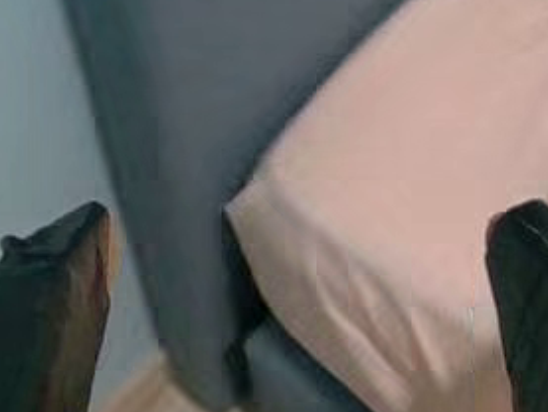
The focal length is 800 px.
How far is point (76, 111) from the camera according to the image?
0.590m

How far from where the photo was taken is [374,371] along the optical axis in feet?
1.974

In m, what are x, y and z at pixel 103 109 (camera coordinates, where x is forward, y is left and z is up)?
(0.586, 0.126, 0.071)

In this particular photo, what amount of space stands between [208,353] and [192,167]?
0.913 feet

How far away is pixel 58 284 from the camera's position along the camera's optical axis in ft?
0.268

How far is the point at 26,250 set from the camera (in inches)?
3.43

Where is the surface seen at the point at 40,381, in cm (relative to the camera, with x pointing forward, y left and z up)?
(7.2, 2.1, -1.6)

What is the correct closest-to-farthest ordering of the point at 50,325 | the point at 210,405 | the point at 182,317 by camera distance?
1. the point at 50,325
2. the point at 182,317
3. the point at 210,405

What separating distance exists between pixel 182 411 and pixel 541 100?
0.540m

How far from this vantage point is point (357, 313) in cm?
57.8

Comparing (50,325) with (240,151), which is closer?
(50,325)

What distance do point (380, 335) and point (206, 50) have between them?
23.1 cm

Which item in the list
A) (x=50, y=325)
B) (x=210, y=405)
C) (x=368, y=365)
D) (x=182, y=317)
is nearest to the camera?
(x=50, y=325)

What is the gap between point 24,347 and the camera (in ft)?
0.242

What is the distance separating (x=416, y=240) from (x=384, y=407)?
5.77 inches

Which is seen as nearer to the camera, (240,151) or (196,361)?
(240,151)

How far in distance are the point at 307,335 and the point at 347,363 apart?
0.153 feet

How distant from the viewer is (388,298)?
0.548m

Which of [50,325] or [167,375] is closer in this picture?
[50,325]

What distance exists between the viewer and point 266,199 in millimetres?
611

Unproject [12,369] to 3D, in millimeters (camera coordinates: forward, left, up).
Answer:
(71, 23, -14)

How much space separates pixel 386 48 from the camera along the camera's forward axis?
668 millimetres

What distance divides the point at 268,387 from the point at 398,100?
34.9 centimetres
